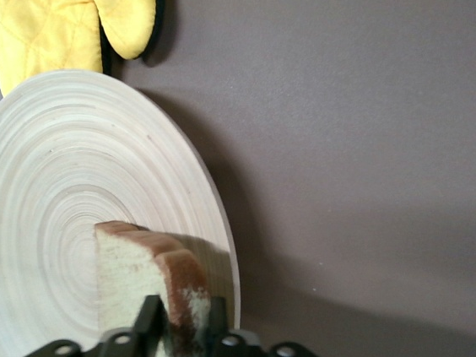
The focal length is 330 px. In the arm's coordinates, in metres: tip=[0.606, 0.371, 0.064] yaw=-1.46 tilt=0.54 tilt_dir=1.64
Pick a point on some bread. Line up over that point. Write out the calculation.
Bread: pixel (147, 280)
Going straight down, the gripper lands at: (240, 278)
Gap right in the image: about -0.017 m
Gap up in the image: about 0.018 m
Image right, in the arm's axes = (cos(yaw), sin(yaw)) = (cos(-1.46), sin(-1.46)) = (0.111, -0.994)
Image up, in the arm's axes = (-sin(yaw), cos(yaw)) = (0.994, 0.111)
Move = gap right * image right + gap up * image up = -0.017 * (0.111, -0.994) + 0.018 * (0.994, 0.111) = (0.016, 0.019) m
New position = tip + move = (0.606, 0.371) + (0.016, 0.019) = (0.622, 0.390) m
Length of the move = sqrt(0.016^2 + 0.019^2) = 0.025 m
Lined up before moving (within 0.02 m)? 0.025 >= 0.02, so no
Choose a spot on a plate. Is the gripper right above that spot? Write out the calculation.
Plate: pixel (45, 196)
Going straight down, the gripper lands at: (240, 278)
Gap right in the image: about -0.166 m
Gap up in the image: about 0.052 m
Image right, in the arm's axes = (cos(yaw), sin(yaw)) = (cos(-1.46), sin(-1.46)) = (0.111, -0.994)
Image up, in the arm's axes = (-sin(yaw), cos(yaw)) = (0.994, 0.111)
Move = gap right * image right + gap up * image up = -0.166 * (0.111, -0.994) + 0.052 * (0.994, 0.111) = (0.033, 0.171) m
New position = tip + move = (0.606, 0.371) + (0.033, 0.171) = (0.639, 0.542) m
Length of the move = sqrt(0.033^2 + 0.171^2) = 0.174 m
Lined up (within 0.02 m)? 0.174 >= 0.02, so no
